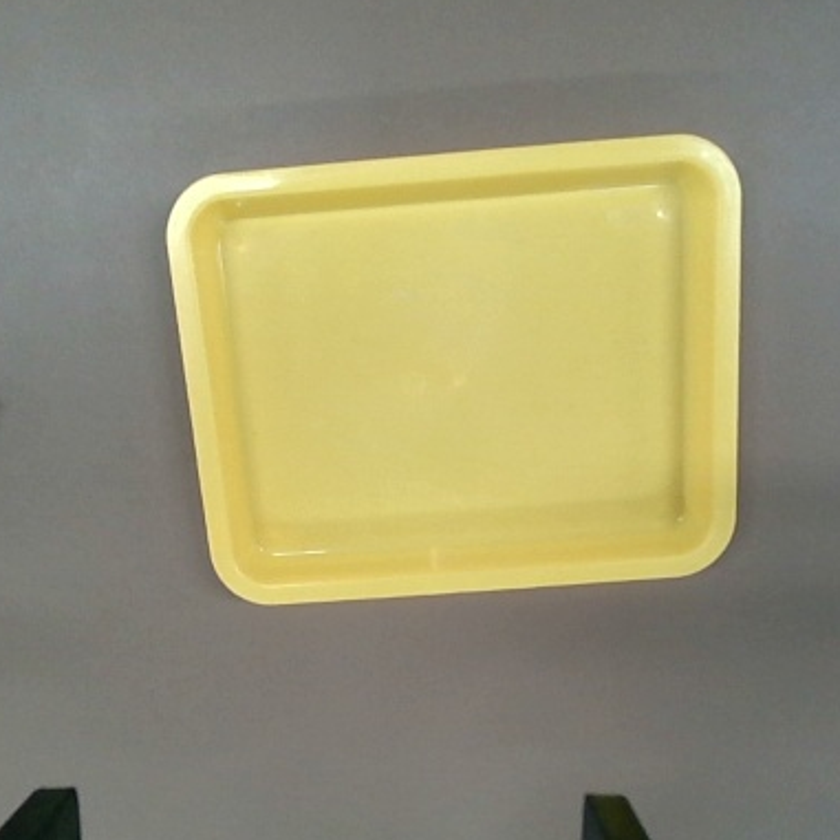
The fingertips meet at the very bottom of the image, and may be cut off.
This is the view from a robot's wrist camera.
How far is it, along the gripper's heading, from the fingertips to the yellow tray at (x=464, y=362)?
38.7 cm

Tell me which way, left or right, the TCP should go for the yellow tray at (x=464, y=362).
right

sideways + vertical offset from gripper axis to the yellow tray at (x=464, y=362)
right: 5.6 cm, then up: 10.4 cm

